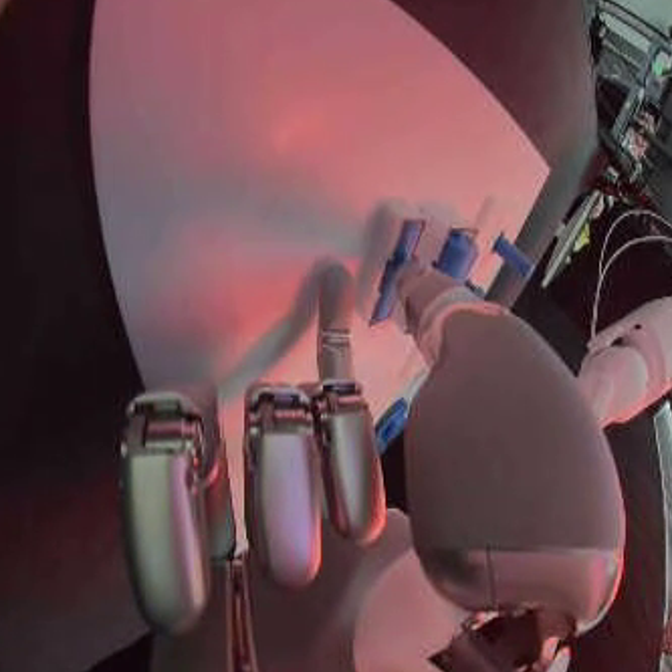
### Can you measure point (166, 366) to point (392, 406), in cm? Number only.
27.9

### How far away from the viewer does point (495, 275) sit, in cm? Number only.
32.3

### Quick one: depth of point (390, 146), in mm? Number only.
106

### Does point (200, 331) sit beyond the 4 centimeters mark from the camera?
yes

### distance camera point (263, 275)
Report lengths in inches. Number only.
4.2

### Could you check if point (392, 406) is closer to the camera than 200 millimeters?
no

